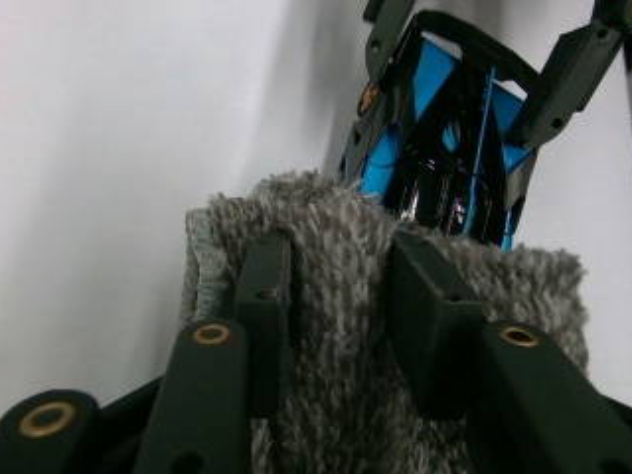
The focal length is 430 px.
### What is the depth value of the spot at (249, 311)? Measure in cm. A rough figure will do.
7 cm

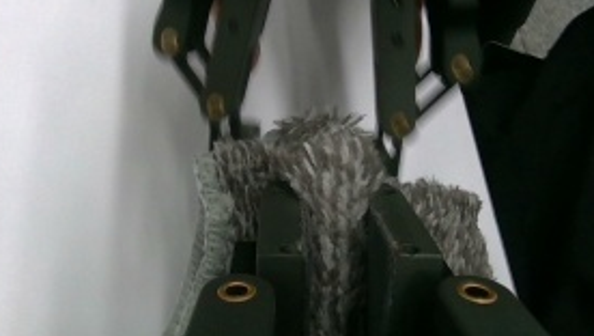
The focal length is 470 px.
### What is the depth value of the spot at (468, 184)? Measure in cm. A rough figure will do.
21 cm

